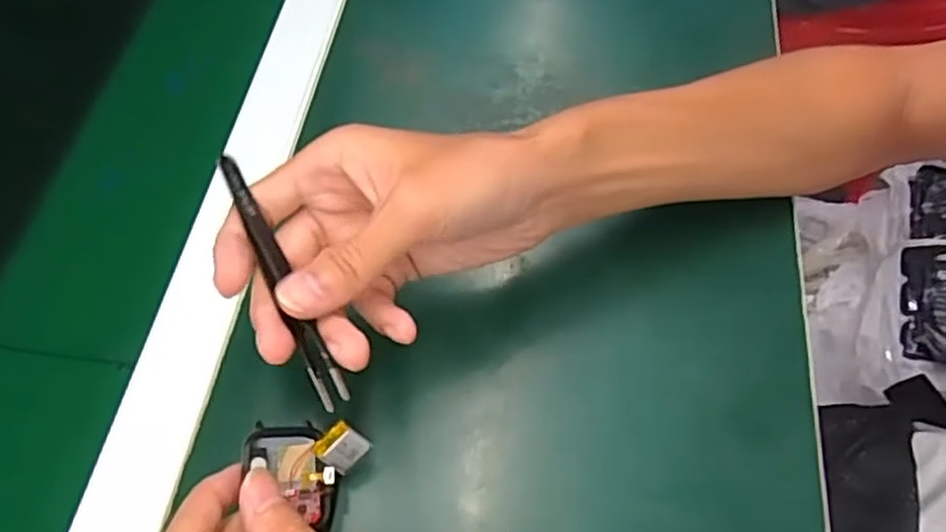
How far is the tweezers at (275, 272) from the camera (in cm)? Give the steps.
Edges: (220, 157), (337, 399)
True span across the line of sight ≈ 10.8 cm
Span in the image = sqrt((337 - 220)^2 + (399 - 157)^2) = 269 px
Focal length ≈ 700 px
Depth = focal length * true span / span in the image = 700 * 10.8 / 269 = 28.1 cm
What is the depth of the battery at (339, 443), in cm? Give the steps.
Edges: (324, 464), (356, 431)
True span across the line of sight ≈ 2.0 cm
Span in the image = sqrt((356 - 324)^2 + (464 - 431)^2) = 46 px
Depth = focal length * true span / span in the image = 700 * 2.0 / 46 = 30.4 cm
